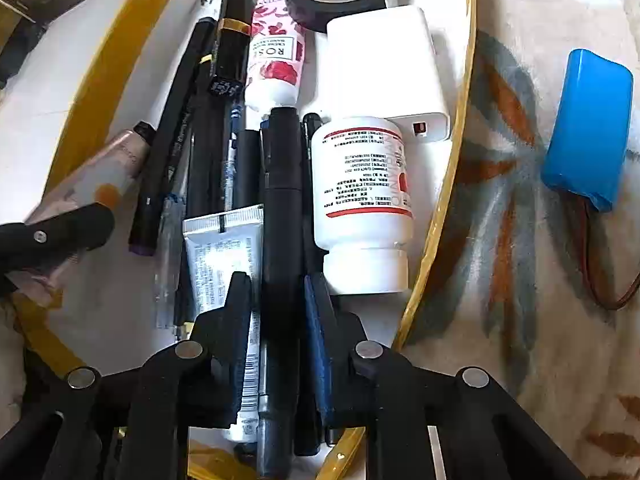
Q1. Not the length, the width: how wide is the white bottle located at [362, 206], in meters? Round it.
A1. 0.03

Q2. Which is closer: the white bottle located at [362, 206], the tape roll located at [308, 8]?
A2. white bottle

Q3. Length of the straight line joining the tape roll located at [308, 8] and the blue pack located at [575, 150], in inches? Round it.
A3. 5

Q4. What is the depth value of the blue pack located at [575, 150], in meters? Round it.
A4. 0.10

